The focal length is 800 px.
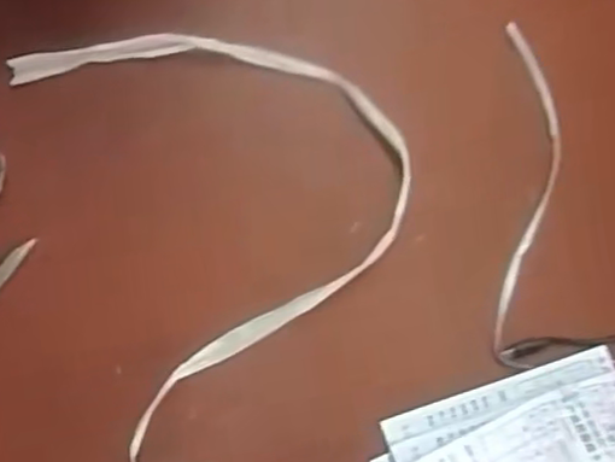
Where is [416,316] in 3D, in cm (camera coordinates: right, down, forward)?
(7.0, 5.5, 51.6)

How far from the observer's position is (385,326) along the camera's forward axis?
0.516 metres

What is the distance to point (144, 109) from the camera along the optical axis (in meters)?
0.549

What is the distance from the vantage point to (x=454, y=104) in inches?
23.87

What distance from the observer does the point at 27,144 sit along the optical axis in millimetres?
534

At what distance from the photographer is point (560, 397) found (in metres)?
0.492

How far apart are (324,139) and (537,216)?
148 mm

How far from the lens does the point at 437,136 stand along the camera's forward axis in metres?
0.587

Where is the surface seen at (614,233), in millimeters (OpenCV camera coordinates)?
(197, 2, 527)

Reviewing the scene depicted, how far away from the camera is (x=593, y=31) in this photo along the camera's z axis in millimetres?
594

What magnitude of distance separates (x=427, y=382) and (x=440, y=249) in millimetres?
87

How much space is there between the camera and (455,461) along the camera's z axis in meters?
0.479

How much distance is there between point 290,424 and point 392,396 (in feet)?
0.220

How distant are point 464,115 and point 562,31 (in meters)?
0.092

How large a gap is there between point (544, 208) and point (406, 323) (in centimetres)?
11.9

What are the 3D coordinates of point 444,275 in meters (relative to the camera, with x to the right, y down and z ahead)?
(0.088, 0.029, 0.520)

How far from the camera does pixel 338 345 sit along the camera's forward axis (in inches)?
20.18

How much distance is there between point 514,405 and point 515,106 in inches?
8.57
